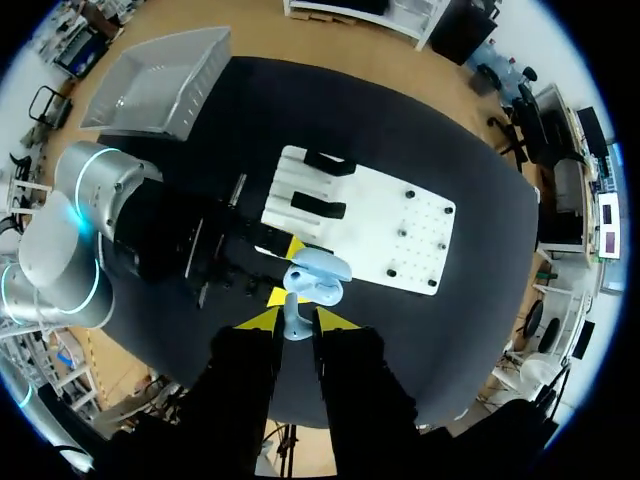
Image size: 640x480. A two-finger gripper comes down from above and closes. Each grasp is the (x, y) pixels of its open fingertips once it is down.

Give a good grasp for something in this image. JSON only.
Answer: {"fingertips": [[323, 180], [331, 154]]}

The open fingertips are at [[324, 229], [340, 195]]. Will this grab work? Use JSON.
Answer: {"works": true}

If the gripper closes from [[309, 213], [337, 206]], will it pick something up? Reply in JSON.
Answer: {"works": false, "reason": "too_narrow"}

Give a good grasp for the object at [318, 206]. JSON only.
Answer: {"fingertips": [[312, 222], [321, 192]]}

